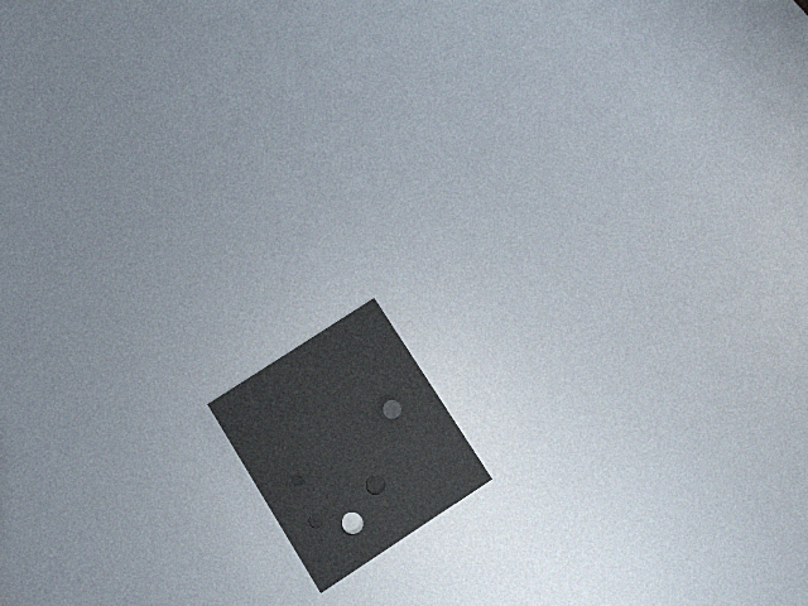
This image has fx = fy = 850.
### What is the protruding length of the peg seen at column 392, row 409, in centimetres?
1.9

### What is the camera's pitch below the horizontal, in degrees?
80

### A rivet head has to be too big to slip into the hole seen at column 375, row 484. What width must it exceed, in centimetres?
1.2

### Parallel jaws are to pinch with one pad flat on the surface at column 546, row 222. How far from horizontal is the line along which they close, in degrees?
90

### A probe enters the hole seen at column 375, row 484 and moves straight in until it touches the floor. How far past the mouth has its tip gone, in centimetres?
0.7

